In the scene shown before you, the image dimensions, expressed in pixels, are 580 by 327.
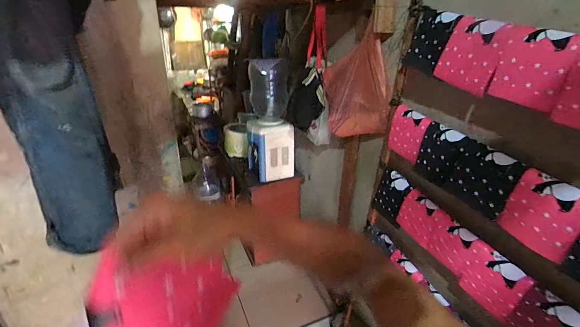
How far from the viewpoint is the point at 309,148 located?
1.95 m

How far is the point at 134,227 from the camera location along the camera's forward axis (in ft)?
0.87

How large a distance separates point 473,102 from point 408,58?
0.897 ft

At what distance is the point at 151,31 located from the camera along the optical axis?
796 mm

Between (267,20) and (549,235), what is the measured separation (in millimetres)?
1906

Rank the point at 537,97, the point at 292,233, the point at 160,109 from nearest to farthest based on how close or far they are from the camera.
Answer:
the point at 537,97 < the point at 160,109 < the point at 292,233

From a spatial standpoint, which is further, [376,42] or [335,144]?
[335,144]

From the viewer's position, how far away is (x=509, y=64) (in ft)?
2.28

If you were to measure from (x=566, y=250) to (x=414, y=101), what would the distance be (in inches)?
25.87

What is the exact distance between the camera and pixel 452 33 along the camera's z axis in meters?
0.84

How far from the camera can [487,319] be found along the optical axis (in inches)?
38.35

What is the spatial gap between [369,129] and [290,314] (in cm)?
116.9

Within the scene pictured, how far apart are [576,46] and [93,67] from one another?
1054 mm

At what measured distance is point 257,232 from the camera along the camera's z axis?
207.1cm

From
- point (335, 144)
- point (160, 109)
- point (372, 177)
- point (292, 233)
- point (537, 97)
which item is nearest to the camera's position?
point (537, 97)

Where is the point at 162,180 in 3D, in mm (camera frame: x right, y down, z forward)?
(-398, 53, 947)

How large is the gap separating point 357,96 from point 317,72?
328mm

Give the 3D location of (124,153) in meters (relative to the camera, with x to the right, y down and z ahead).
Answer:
(-0.489, -0.031, 0.892)

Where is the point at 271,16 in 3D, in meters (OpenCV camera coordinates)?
(-0.120, -0.971, 1.995)

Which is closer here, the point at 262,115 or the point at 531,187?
the point at 531,187

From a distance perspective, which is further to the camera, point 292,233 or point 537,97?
point 292,233

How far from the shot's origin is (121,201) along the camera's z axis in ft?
3.09

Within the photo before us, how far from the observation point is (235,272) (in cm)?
186.7
